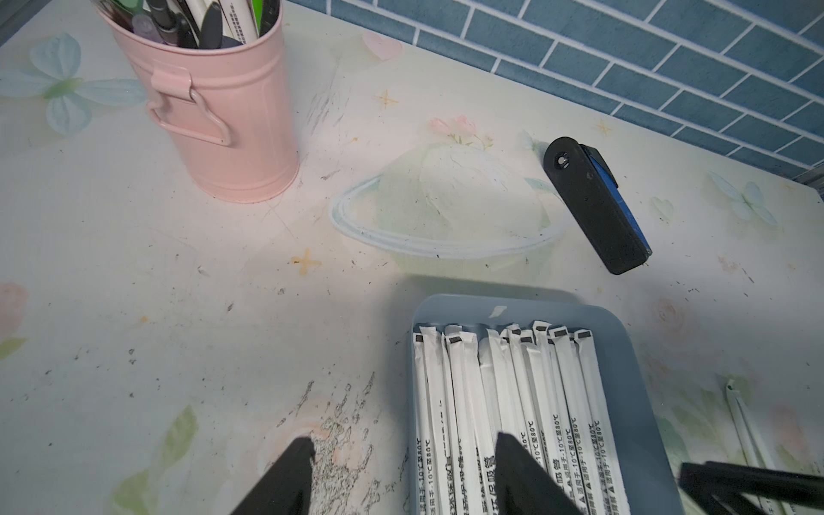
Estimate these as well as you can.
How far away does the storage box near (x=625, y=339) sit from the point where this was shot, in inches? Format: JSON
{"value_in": 9.4}

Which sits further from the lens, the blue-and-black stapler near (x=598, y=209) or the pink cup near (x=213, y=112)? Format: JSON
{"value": "blue-and-black stapler"}

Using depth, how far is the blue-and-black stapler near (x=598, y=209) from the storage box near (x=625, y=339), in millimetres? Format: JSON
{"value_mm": 143}

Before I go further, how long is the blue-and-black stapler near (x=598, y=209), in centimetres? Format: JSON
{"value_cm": 15.8}

